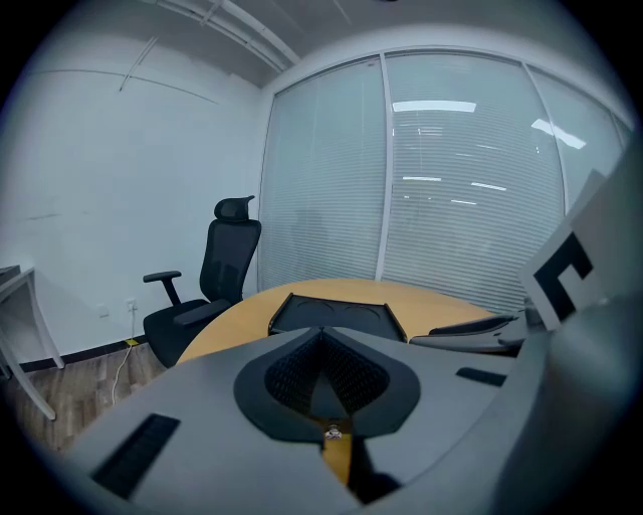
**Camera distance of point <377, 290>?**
approx. 24.6 inches

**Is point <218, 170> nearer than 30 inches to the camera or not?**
no

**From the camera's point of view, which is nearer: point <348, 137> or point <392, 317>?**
point <392, 317>

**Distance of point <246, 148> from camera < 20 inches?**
no

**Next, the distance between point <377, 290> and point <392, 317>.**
approx. 14.3 inches

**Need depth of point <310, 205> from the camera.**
approx. 38.9 inches

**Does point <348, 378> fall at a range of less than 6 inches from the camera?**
yes

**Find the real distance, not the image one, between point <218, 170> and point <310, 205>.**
approx. 33.6 inches

